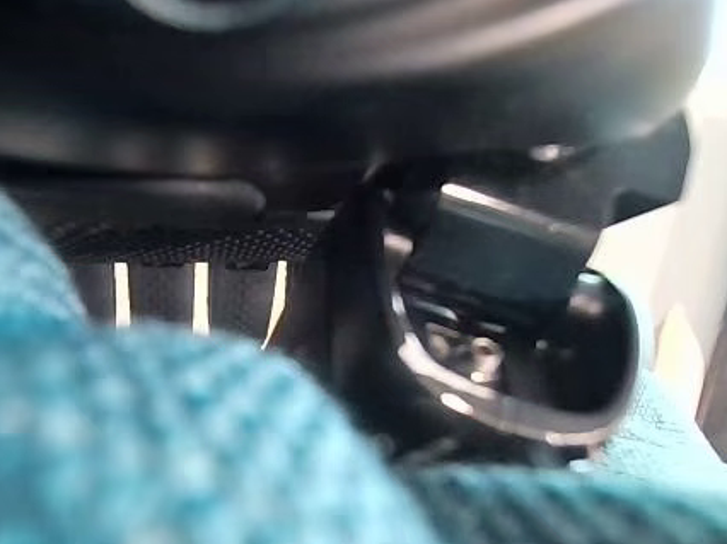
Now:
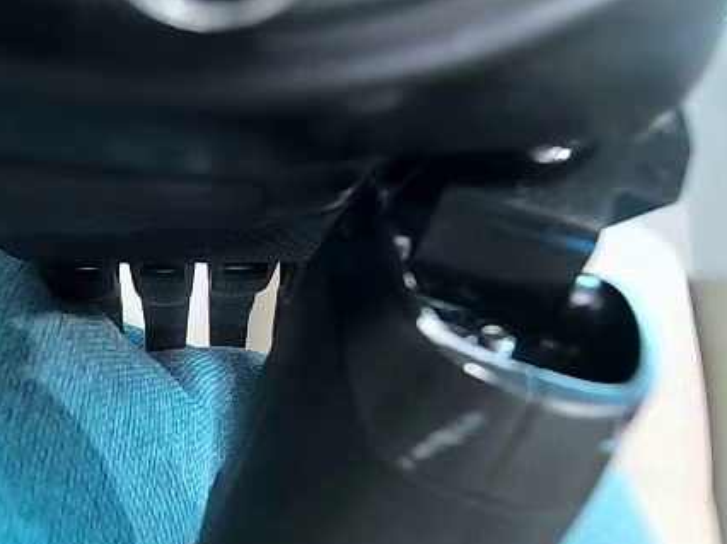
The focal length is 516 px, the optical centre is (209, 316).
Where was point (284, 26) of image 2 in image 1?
on the gripper
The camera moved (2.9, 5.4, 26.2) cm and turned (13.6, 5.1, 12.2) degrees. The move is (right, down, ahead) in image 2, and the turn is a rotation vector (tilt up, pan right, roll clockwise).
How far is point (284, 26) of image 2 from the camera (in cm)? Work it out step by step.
Same point in image 1: it moves with the camera, so can't triangulate
Depth ≈ 4.7 cm
